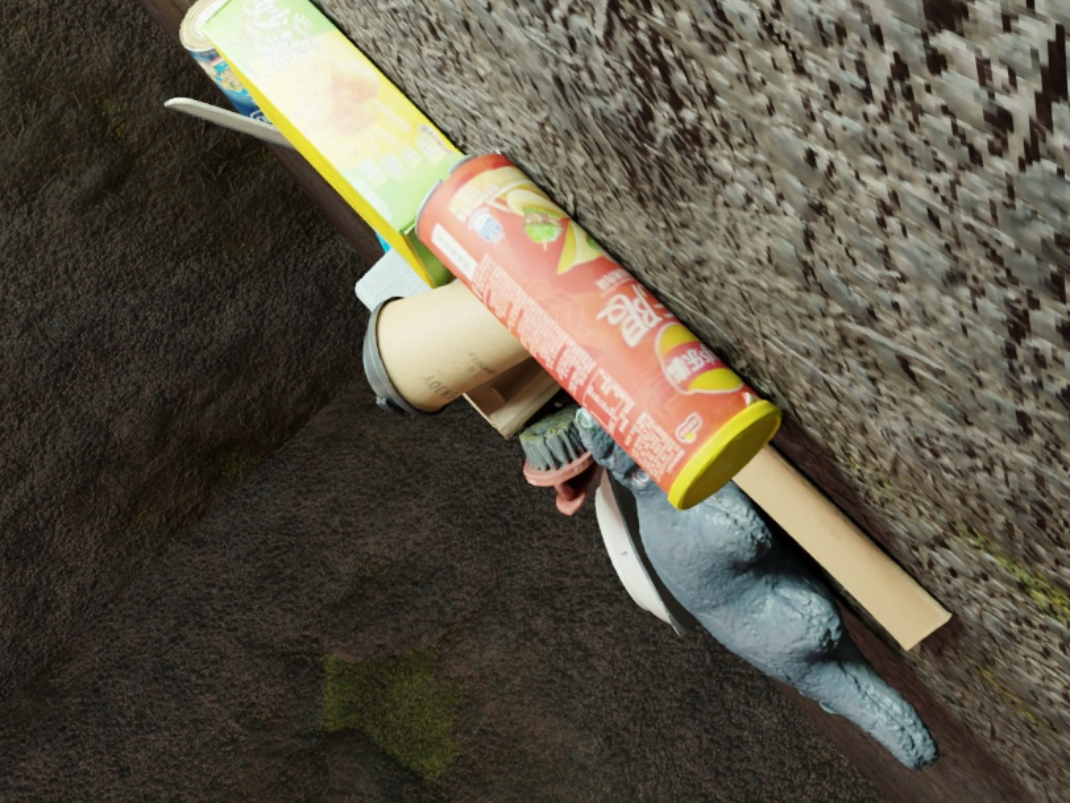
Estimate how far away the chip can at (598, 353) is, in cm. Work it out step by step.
Edge pixels: (446, 176), (739, 471)
Real size parallel to the image plane: about 21.9 cm
Apparent size = sqrt((739 - 446)^2 + (471 - 176)^2) = 416 px
Focal length: about 1210 px
Distance from the camera = focal length * real size / apparent size = 1210 * 21.9 / 416 = 63.7 cm
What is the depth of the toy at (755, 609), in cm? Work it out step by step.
Edge pixels: (577, 411), (935, 758)
Real size parallel to the image plane: about 37.3 cm
Apparent size = sqrt((935 - 577)^2 + (758 - 411)^2) = 499 px
Distance from the camera = focal length * real size / apparent size = 1210 * 37.3 / 499 = 90.4 cm
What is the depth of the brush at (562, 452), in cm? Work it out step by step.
Edge pixels: (542, 416), (574, 514)
Real size parallel to the image plane: about 8.0 cm
Apparent size = sqrt((574 - 542)^2 + (514 - 416)^2) = 103 px
Distance from the camera = focal length * real size / apparent size = 1210 * 8.0 / 103 = 94.0 cm
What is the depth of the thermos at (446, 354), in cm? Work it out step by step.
Edge pixels: (372, 387), (497, 318)
Real size parallel to the image plane: about 10.2 cm
Apparent size = sqrt((497 - 372)^2 + (387 - 318)^2) = 143 px
Distance from the camera = focal length * real size / apparent size = 1210 * 10.2 / 143 = 86.3 cm
